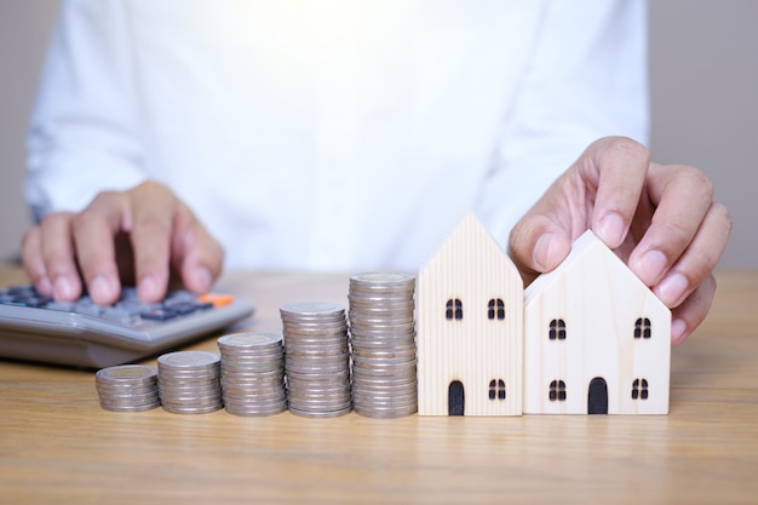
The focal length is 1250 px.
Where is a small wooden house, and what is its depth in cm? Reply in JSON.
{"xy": [470, 326], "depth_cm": 47.1}
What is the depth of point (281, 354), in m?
0.477
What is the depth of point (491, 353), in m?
0.473
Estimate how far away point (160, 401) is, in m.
0.483
